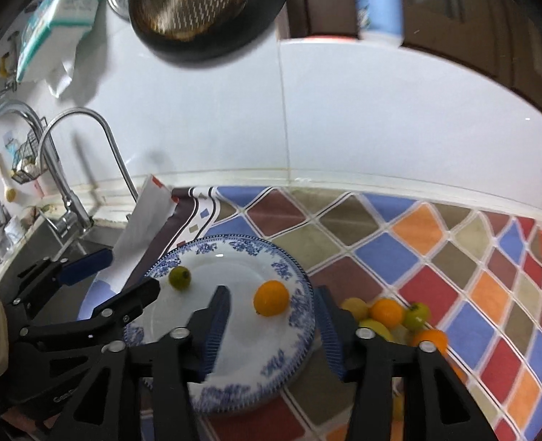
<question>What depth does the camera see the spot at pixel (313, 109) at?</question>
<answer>The spot at pixel (313, 109) sits about 25.9 cm away.</answer>
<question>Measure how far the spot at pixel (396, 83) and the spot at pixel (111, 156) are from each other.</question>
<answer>Close to 53.0 cm.</answer>
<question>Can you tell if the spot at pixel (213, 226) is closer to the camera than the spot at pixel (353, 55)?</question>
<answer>No.</answer>
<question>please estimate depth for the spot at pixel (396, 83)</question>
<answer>20.5 cm.</answer>
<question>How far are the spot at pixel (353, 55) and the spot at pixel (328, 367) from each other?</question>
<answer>33.5 cm</answer>
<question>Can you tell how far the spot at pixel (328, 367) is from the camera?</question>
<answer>Roughly 16.5 cm.</answer>
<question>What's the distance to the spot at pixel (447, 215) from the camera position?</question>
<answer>I'd estimate 25.7 cm.</answer>
